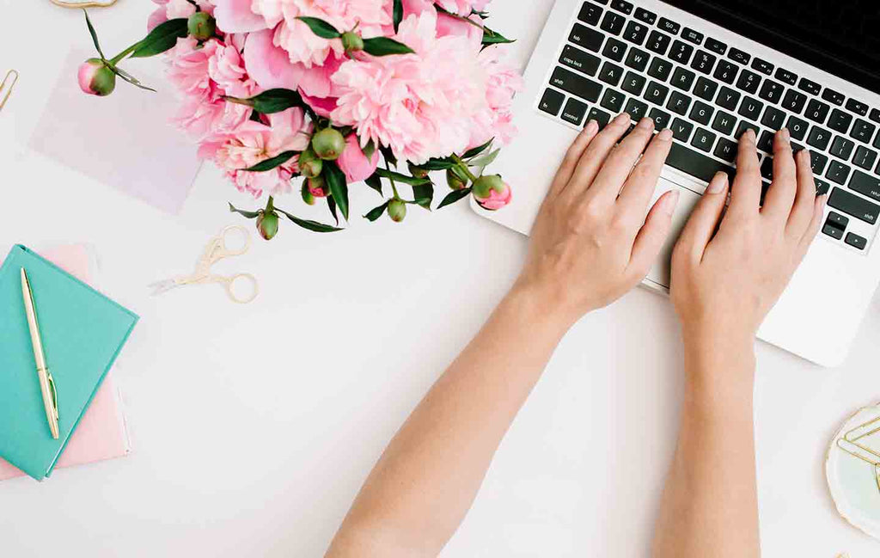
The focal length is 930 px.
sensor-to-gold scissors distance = 78.5cm.
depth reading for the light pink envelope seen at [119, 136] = 77.8cm.
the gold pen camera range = 76.2cm.
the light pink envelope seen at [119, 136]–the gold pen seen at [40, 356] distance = 19.3cm.
